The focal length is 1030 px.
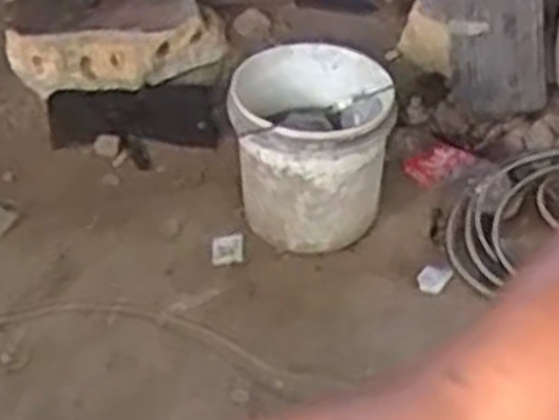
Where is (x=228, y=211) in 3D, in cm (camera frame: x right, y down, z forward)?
(-8.2, 0.3, 176.4)

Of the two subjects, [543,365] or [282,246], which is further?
[282,246]

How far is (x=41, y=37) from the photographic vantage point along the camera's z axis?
1.943m

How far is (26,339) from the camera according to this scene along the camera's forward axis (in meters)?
1.567

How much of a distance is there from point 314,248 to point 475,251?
262 mm

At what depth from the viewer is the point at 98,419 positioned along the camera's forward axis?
149.2 centimetres

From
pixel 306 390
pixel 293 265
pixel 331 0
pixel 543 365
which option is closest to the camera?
pixel 543 365

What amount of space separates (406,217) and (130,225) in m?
0.453

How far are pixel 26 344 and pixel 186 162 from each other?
457 mm

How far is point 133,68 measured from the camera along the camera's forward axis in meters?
1.968

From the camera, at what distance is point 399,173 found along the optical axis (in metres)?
1.798

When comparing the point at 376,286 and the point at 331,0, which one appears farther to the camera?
the point at 331,0

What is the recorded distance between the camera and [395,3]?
6.665ft

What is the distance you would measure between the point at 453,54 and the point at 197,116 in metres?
0.485

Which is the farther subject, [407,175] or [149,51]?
[149,51]

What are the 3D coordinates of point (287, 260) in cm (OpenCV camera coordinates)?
(1.4, 8.2, 168.2)

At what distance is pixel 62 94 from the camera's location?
1.944 metres

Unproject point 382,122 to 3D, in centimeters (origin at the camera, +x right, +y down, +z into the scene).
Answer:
(15.6, -13.2, 156.7)

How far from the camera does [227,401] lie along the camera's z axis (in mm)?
1525

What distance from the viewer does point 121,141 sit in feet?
6.163

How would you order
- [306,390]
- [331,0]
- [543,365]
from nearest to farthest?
[543,365]
[306,390]
[331,0]

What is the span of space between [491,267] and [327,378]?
327mm

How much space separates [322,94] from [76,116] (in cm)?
46.9
